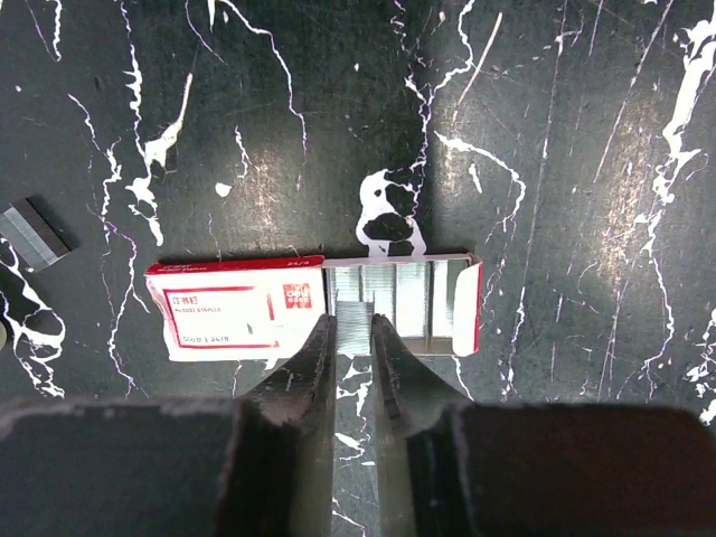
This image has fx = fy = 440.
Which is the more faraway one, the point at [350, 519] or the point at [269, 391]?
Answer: the point at [350, 519]
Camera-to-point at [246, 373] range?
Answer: 192 mm
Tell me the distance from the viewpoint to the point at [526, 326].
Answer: 175 mm
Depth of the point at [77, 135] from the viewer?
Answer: 156 mm
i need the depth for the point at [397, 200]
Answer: 158 mm
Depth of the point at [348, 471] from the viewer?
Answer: 212 mm
